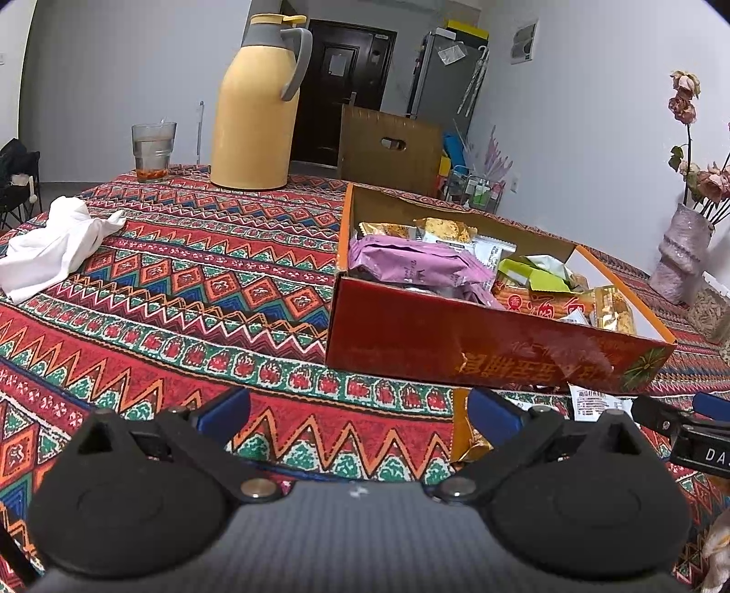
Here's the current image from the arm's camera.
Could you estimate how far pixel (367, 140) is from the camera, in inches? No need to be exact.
Close to 42 in.

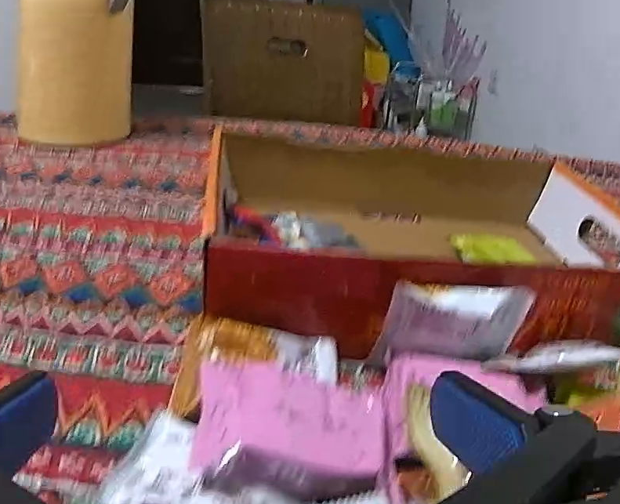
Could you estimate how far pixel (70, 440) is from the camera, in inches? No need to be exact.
Close to 9 in.

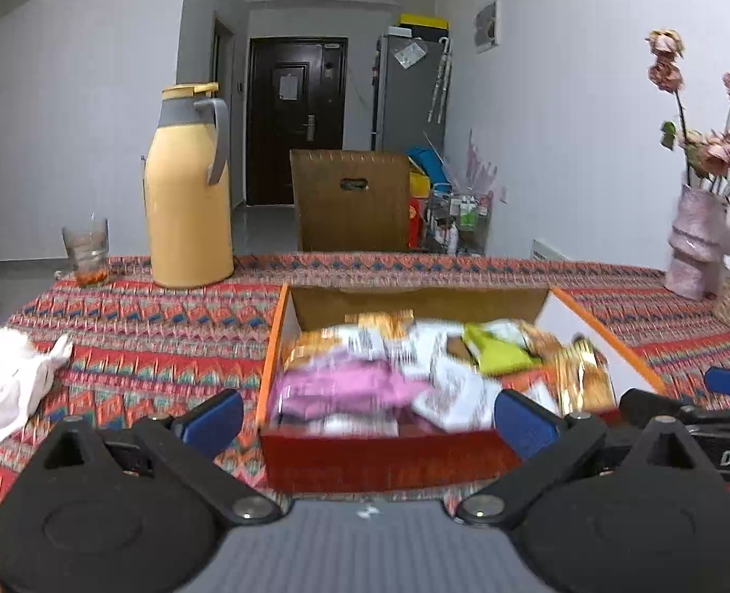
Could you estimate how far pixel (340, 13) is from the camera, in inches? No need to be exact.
Close to 148 in.

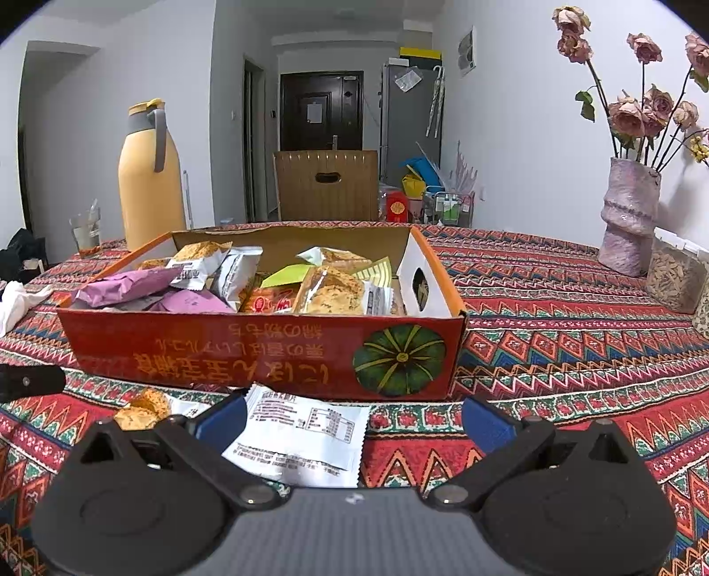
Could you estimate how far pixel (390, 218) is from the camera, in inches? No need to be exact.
Close to 74 in.

